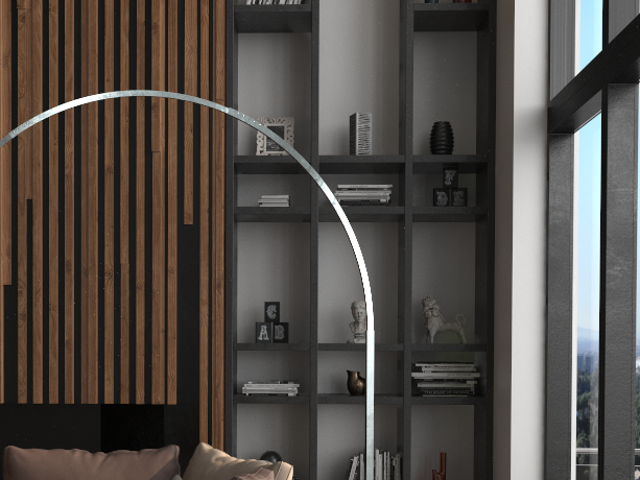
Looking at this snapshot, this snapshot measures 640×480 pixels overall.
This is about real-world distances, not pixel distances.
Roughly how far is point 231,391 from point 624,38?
260 centimetres

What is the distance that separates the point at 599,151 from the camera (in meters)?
4.19

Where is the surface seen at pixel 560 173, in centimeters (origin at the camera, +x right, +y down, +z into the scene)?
(117, -31, 462)

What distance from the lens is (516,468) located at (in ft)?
14.7

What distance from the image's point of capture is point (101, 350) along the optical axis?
4787 mm

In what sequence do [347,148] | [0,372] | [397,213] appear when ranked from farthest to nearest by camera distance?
[347,148]
[397,213]
[0,372]

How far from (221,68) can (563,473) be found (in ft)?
8.89

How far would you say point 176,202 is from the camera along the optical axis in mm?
4886

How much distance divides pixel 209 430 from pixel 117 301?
2.78 ft

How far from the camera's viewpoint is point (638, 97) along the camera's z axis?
3.75 m

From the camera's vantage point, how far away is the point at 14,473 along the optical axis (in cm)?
366

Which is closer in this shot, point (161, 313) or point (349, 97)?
point (161, 313)

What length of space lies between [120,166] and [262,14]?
1.15 metres

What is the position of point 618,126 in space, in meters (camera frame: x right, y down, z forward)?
(1.18, -0.44, 3.78)

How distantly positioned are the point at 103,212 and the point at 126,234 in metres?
0.17

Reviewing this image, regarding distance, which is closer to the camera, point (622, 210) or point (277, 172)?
point (622, 210)

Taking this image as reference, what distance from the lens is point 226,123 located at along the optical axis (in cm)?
509

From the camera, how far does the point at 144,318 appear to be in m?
4.80

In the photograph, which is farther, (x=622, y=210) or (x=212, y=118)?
(x=212, y=118)

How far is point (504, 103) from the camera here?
4.91m

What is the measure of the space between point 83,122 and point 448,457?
2.77 metres

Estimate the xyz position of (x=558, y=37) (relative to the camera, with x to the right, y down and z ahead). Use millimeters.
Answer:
(1155, -975, 4701)

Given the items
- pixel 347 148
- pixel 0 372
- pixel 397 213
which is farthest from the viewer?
pixel 347 148
